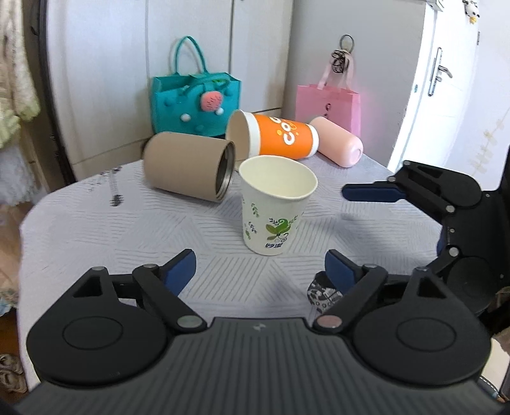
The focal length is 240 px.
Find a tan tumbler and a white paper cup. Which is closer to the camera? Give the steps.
Tan tumbler: at (189, 166), depth ≈ 25.0 cm
White paper cup: at (276, 204), depth ≈ 18.5 cm
Comparison: 18.5 < 25.0
Closer to the camera: white paper cup
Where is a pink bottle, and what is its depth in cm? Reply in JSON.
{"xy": [337, 145], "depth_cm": 37.4}
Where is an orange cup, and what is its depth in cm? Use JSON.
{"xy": [273, 136], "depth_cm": 32.5}
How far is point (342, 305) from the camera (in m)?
0.066
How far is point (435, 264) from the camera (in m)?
0.118
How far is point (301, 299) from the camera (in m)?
0.195
